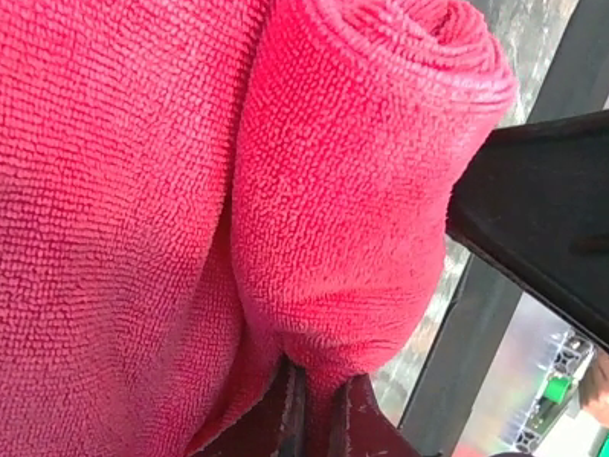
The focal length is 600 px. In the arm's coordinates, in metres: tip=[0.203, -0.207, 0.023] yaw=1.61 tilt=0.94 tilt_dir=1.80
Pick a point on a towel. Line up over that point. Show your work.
Towel: at (168, 153)
Spot straight below the gripper: (292, 349)
Gap right in the image: about -0.023 m
Gap up in the image: about 0.065 m
Image right, in the arm's axes = (cos(yaw), sin(yaw)) = (cos(1.61), sin(1.61)) = (-0.039, 0.999)
Image up, in the arm's axes = (-sin(yaw), cos(yaw)) = (-0.999, -0.039)
Move = gap right * image right + gap up * image up = -0.023 * (-0.039, 0.999) + 0.065 * (-0.999, -0.039) = (-0.064, -0.026) m
New position = tip + move = (0.203, -0.207) + (-0.064, -0.026) = (0.139, -0.233) m
Length of the move = sqrt((-0.064)^2 + (-0.026)^2) = 0.069 m
Lined up already (within 0.02 m)? 0.069 >= 0.02, so no
